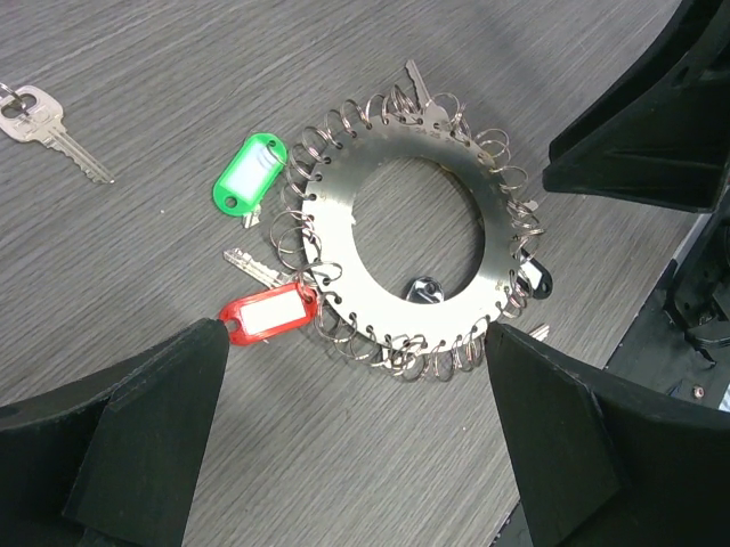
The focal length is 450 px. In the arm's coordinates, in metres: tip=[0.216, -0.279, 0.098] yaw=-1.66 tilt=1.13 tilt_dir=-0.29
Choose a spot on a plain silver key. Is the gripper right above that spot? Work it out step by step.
Plain silver key: pixel (51, 125)
Spot straight below the gripper: (294, 344)
Offset right in the picture ≈ -0.113 m
Offset up in the picture ≈ 0.091 m
Picture right, in the arm's axes = (cos(yaw), sin(yaw)) = (cos(-1.66), sin(-1.66)) = (-0.089, -0.996)
Picture up, in the arm's axes = (-sin(yaw), cos(yaw)) = (0.996, -0.089)
Move = offset right * picture right + offset up * picture up = -0.113 * (-0.089, -0.996) + 0.091 * (0.996, -0.089) = (0.101, 0.104) m
Target = tip + move = (0.216, -0.279) + (0.101, 0.104) = (0.317, -0.175) m
Distance to move = sqrt(0.101^2 + 0.104^2) = 0.145 m
Lined up (within 0.02 m)? 0.145 >= 0.02, so no
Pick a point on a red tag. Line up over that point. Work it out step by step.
Red tag: pixel (269, 315)
Spot straight below the gripper: (294, 344)
Offset right in the picture ≈ -0.013 m
Offset up in the picture ≈ 0.014 m
Picture right, in the arm's axes = (cos(yaw), sin(yaw)) = (cos(-1.66), sin(-1.66)) = (-0.089, -0.996)
Picture up, in the arm's axes = (-sin(yaw), cos(yaw)) = (0.996, -0.089)
Move = offset right * picture right + offset up * picture up = -0.013 * (-0.089, -0.996) + 0.014 * (0.996, -0.089) = (0.015, 0.012) m
Target = tip + move = (0.216, -0.279) + (0.015, 0.012) = (0.231, -0.267) m
Distance to move = sqrt(0.015^2 + 0.012^2) = 0.019 m
Lined up before moving (within 0.02 m)? 0.019 < 0.02, so yes
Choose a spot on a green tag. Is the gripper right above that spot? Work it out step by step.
Green tag: pixel (251, 171)
Spot straight below the gripper: (294, 344)
Offset right in the picture ≈ -0.027 m
Offset up in the picture ≈ 0.084 m
Picture right, in the arm's axes = (cos(yaw), sin(yaw)) = (cos(-1.66), sin(-1.66)) = (-0.089, -0.996)
Picture up, in the arm's axes = (-sin(yaw), cos(yaw)) = (0.996, -0.089)
Move = offset right * picture right + offset up * picture up = -0.027 * (-0.089, -0.996) + 0.084 * (0.996, -0.089) = (0.086, 0.019) m
Target = tip + move = (0.216, -0.279) + (0.086, 0.019) = (0.302, -0.260) m
Distance to move = sqrt(0.086^2 + 0.019^2) = 0.088 m
Lined up (within 0.02 m)? 0.088 >= 0.02, so no
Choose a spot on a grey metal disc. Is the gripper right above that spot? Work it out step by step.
Grey metal disc: pixel (342, 228)
Spot straight below the gripper: (294, 344)
Offset right in the picture ≈ 0.023 m
Offset up in the picture ≈ 0.061 m
Picture right, in the arm's axes = (cos(yaw), sin(yaw)) = (cos(-1.66), sin(-1.66)) = (-0.089, -0.996)
Picture up, in the arm's axes = (-sin(yaw), cos(yaw)) = (0.996, -0.089)
Move = offset right * picture right + offset up * picture up = 0.023 * (-0.089, -0.996) + 0.061 * (0.996, -0.089) = (0.059, -0.028) m
Target = tip + move = (0.216, -0.279) + (0.059, -0.028) = (0.275, -0.307) m
Distance to move = sqrt(0.059^2 + (-0.028)^2) = 0.065 m
Lined up (within 0.02 m)? 0.065 >= 0.02, so no
